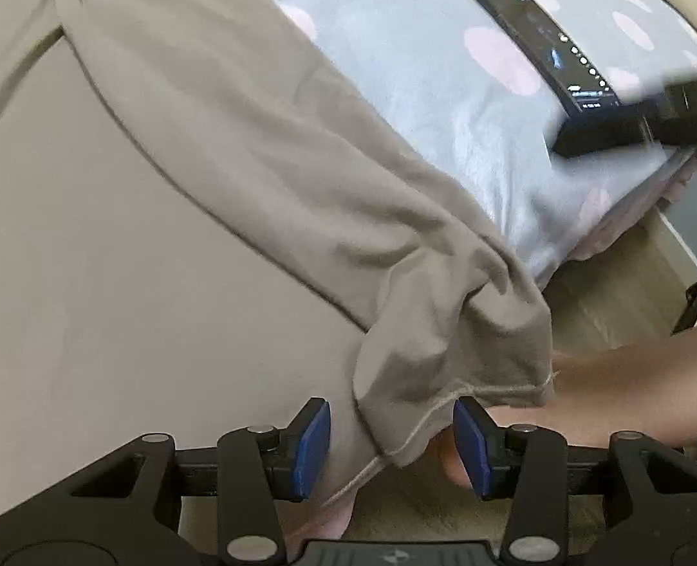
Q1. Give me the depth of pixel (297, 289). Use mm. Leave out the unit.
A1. 178

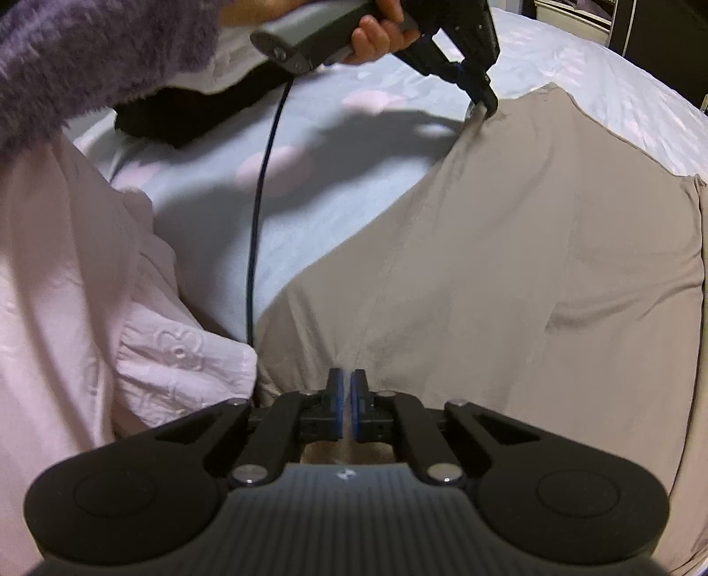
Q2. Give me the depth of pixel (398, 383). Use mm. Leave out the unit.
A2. 169

